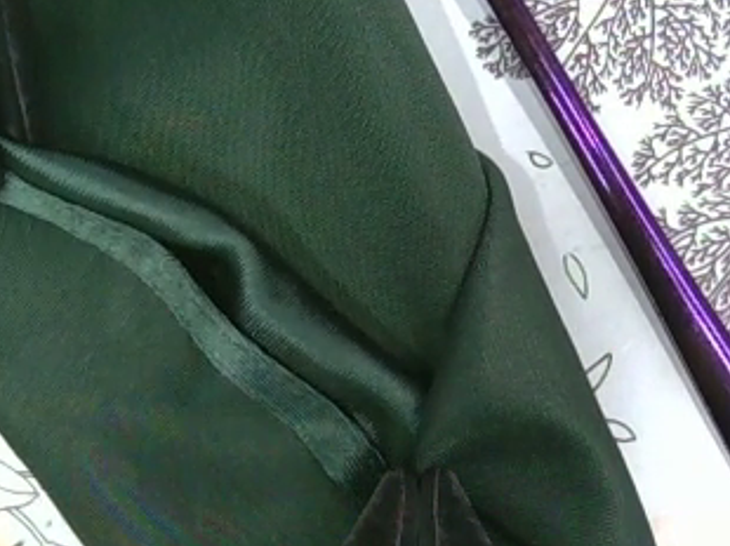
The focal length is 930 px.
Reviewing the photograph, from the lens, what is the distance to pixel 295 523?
0.152 m

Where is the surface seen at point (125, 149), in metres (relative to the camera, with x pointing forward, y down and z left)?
(0.158, -0.020, 0.039)

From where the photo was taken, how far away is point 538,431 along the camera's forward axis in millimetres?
138

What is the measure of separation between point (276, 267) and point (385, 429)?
0.104 ft

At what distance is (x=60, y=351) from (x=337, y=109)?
6.3cm

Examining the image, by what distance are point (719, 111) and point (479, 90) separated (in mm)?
38

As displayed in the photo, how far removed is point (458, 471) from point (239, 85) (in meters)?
0.071

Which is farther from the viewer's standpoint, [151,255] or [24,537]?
[24,537]

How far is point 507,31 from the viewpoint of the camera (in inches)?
5.93

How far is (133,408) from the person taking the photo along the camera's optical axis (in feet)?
0.520

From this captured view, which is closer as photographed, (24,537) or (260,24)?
(260,24)

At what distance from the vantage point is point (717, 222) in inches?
5.65

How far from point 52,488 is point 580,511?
0.093m

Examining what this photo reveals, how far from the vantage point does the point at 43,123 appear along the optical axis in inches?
6.31

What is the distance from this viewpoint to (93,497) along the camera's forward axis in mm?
161

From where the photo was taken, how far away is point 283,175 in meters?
0.153

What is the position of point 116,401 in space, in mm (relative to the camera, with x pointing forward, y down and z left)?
(159, 22, 42)

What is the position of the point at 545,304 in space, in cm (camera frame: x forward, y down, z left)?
(14.7, 0.5, -2.9)

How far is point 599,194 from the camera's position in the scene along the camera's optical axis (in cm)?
14.7

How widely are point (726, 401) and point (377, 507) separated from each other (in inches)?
2.35
